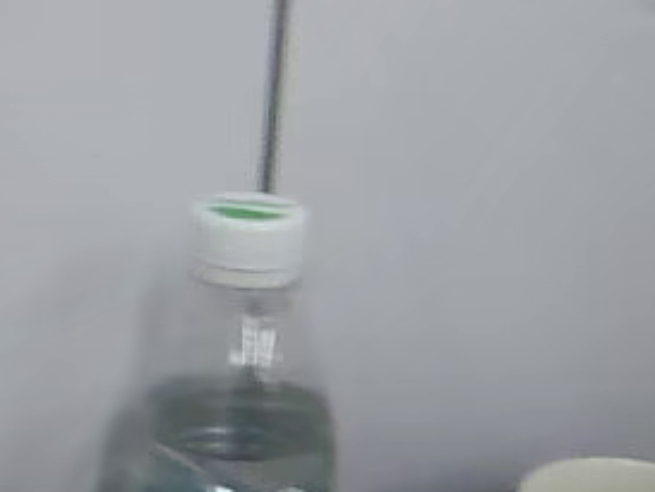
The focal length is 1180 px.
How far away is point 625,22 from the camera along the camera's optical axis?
373mm

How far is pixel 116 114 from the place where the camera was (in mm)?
346

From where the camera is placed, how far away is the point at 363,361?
386 millimetres

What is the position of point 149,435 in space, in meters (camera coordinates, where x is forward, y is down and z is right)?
(0.311, 0.051, -0.047)

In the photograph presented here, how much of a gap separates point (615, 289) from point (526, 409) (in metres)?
0.051

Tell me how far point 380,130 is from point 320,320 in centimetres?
6.3

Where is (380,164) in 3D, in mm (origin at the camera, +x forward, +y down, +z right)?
(367, -25, 16)

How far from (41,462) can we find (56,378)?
0.098 feet

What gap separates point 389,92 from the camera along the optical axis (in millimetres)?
361

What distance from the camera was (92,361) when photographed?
372 mm

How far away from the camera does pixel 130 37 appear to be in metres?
0.339

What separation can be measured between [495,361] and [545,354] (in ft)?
0.059

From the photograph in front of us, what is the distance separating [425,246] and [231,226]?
0.101m

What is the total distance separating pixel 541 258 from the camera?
15.37 inches

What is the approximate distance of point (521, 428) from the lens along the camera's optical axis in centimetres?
40.8

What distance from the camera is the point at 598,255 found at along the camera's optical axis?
1.297 ft

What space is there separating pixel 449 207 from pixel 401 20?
0.201 feet

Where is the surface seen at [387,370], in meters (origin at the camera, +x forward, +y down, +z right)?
(0.389, 0.041, 0.020)
